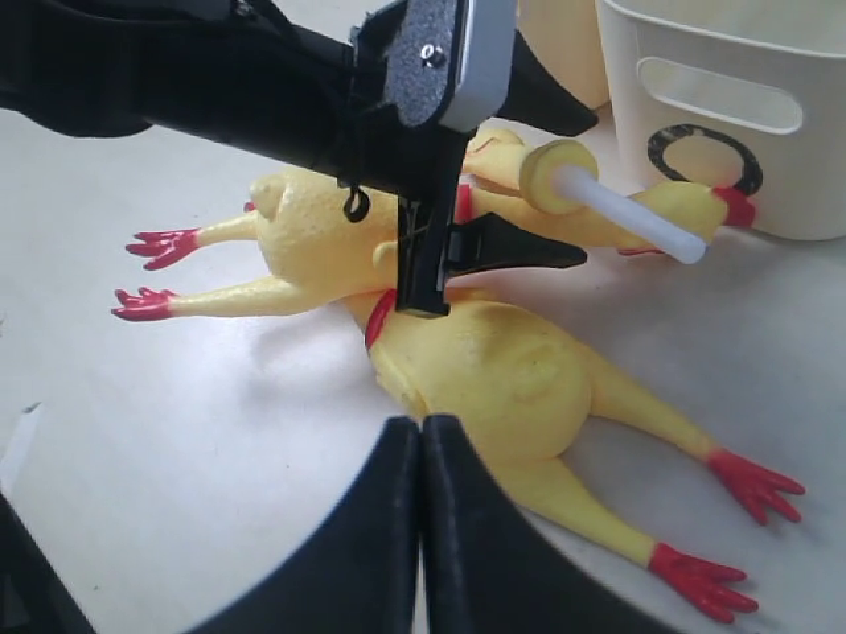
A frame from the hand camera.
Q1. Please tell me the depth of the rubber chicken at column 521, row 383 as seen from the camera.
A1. 299 mm

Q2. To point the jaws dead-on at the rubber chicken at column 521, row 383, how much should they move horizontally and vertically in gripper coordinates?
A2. 48 mm right, then 73 mm down

